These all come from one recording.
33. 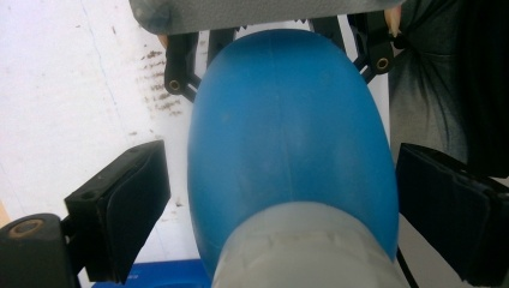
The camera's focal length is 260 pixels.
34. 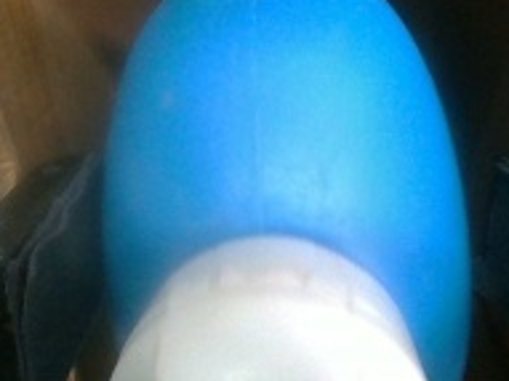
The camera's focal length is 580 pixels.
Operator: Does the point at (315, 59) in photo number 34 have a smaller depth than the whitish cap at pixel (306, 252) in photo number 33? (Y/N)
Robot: N
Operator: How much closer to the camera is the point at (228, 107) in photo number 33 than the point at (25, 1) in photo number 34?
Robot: 0.024 metres
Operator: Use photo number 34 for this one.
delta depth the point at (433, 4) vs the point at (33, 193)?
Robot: approximately 0.127 metres
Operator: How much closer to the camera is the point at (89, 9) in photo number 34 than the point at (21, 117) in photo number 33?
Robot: 0.188 metres
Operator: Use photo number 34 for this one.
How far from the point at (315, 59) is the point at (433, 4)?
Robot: approximately 0.149 metres
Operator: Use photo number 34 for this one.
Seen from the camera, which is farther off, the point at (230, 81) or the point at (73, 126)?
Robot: the point at (73, 126)
